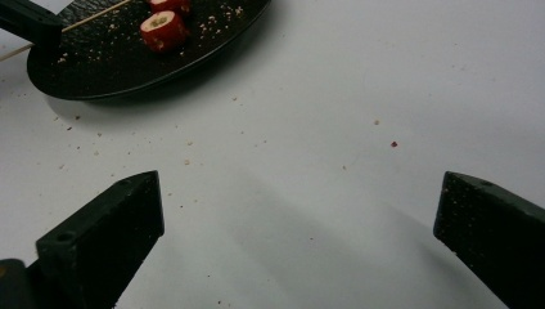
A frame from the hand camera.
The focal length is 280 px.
Estimate the distance that separates the surface at 199,180 and the surface at 329,202. [centimetres] -> 6.7 cm.
What depth does the camera see the surface at 199,180 at? [centimetres] -> 14.6 cm.
Compute the depth of the surface at 329,202 in camera coordinates. [centimetres] -> 12.4 cm.
I want to know how far the surface at 206,37 is from the surface at 161,122. [centimetres] -> 7.1 cm.
From this vantage point, how far off is the surface at 411,159? [centimetres] -> 12.7 cm.
Say which is nearer to the lens: the surface at 507,245 or the surface at 337,37. -> The surface at 507,245.
Judging from the image, how far is the surface at 507,245 from the surface at 411,159? [centimetres] -> 6.5 cm.
